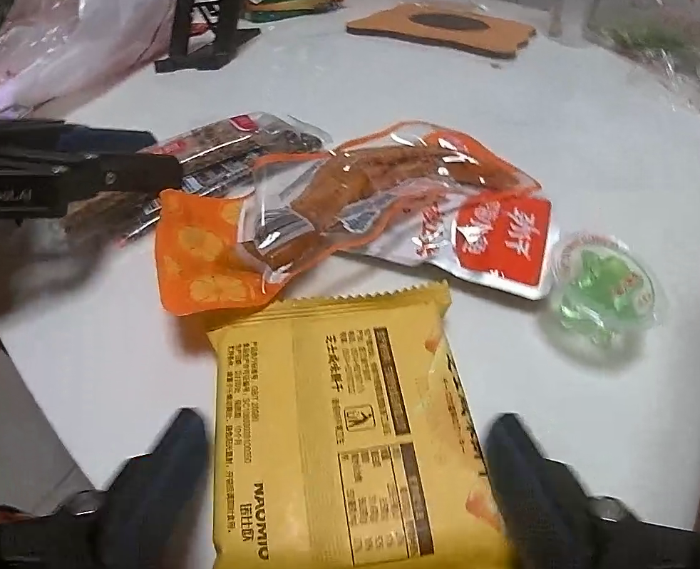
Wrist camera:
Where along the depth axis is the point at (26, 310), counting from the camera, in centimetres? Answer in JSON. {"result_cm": 16.2}
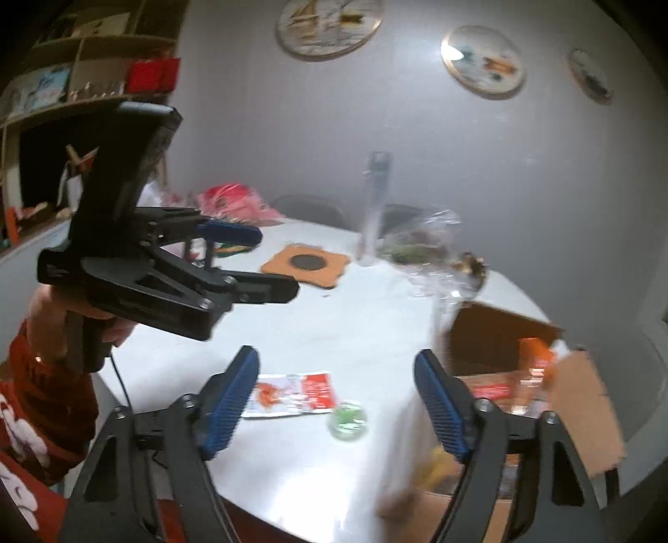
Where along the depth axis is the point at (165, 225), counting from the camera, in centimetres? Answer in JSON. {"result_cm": 16.2}
